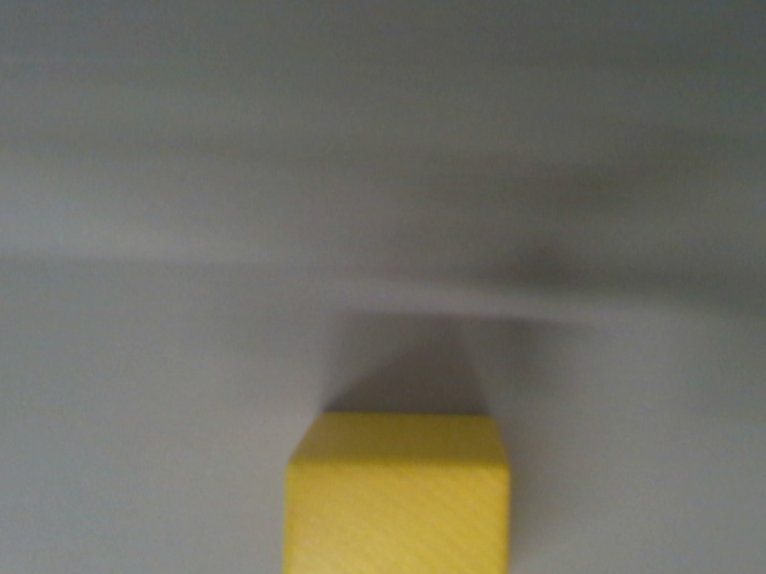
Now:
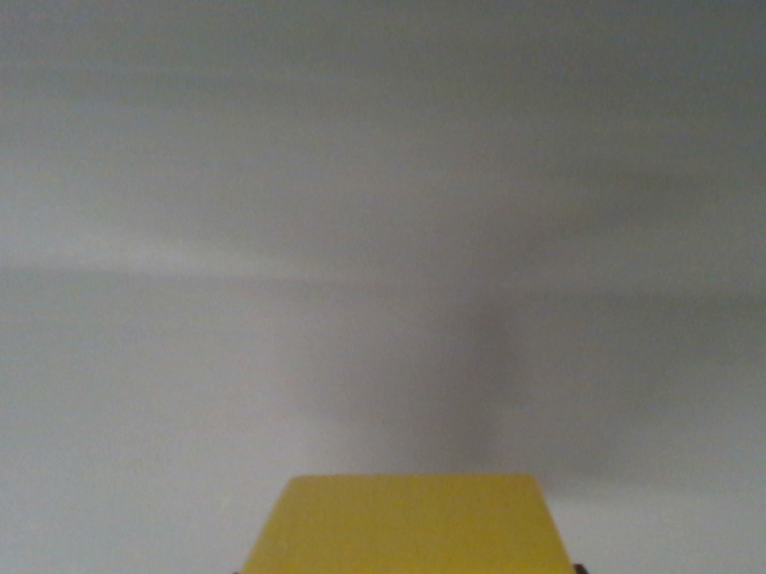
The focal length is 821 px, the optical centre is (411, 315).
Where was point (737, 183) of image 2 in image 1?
[668, 168]
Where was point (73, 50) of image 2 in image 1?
[68, 61]
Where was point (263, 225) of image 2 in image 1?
[242, 216]
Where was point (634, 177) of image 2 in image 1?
[576, 164]
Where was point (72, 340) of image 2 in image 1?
[70, 324]
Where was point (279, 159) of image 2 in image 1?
[256, 155]
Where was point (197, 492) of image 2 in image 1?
[187, 463]
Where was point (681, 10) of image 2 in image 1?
[612, 14]
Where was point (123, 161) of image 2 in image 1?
[114, 160]
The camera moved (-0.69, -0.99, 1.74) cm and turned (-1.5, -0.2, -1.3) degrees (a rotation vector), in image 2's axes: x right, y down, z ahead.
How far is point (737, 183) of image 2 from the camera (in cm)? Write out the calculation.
Match in image 1: (668, 168)
Lens distortion: small
Without the rotation = (668, 168) rotated by (1.5, 0.2, 1.3) degrees = (676, 151)
Parallax in x = 676 - 737 = -61 px
Pixels from centre = 676 - 411 = 265 px
Depth = (focal length × move right - pixels from centre × move ahead) / parallax = (821 × (-0.69) - 265 × 1.74) / (-61) = (-566.49 - 461.1) / (-61) = -1027.59 / (-61) = 16.8 cm
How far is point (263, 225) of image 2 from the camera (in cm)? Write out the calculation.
Match in image 1: (242, 216)
Lens distortion: small
Without the rotation = (242, 216) rotated by (1.5, 0.2, 1.3) degrees = (247, 190)
Parallax in y = 190 - 225 = -35 px
Pixels from centre = 190 - 315 = -125 px
Depth = (focal length × move down - pixels from centre × move ahead) / parallax = (821 × (-0.99) - (-125) × 1.74) / (-35) = (-812.79 - (-217.5)) / (-35) = -595.29 / (-35) = 17.0 cm
